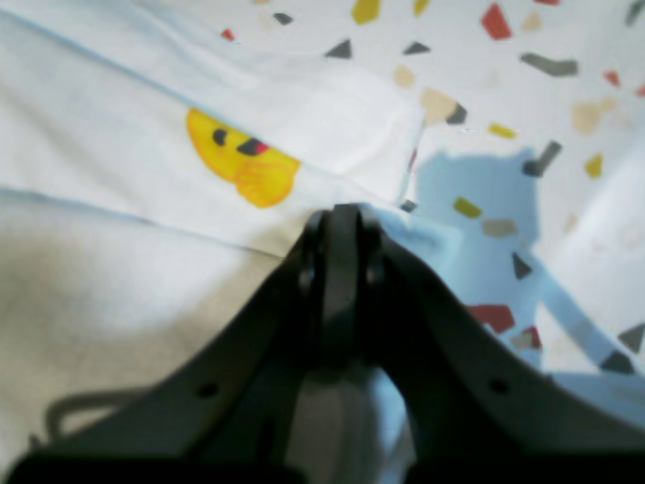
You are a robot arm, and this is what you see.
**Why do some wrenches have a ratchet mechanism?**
It lets you keep turning a nut or bolt without lifting the wrench off and repositioning it after each stroke.

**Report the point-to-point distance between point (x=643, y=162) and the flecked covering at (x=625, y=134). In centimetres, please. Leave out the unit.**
1.1

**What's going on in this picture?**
A black gripper reaches in from the bottom of the view towards pale folded cloth with a yellow cartoon-like print, which lies on a white surface scattered with colourful flecks.

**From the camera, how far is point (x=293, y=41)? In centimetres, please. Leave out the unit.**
14.4

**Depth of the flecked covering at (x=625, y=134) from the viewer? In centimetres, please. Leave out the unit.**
12.0

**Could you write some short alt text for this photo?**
A black gripper over folded white fabric on a speckled surface.

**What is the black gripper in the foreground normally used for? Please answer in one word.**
Grasping

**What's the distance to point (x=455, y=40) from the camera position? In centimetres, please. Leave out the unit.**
13.3

